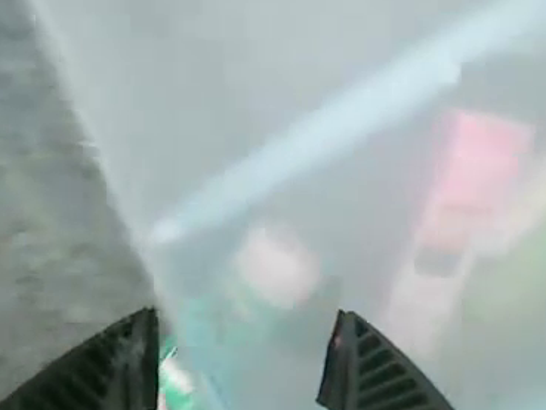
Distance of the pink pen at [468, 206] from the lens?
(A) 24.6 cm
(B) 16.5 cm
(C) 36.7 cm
B

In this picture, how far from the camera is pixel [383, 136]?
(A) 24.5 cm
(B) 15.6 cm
B

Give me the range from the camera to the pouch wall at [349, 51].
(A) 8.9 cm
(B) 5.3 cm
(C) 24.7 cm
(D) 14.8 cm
D

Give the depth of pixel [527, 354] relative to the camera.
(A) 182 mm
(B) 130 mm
A

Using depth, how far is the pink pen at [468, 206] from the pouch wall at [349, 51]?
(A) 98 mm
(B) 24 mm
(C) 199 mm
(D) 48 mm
D

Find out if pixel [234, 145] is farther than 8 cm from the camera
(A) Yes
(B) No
A

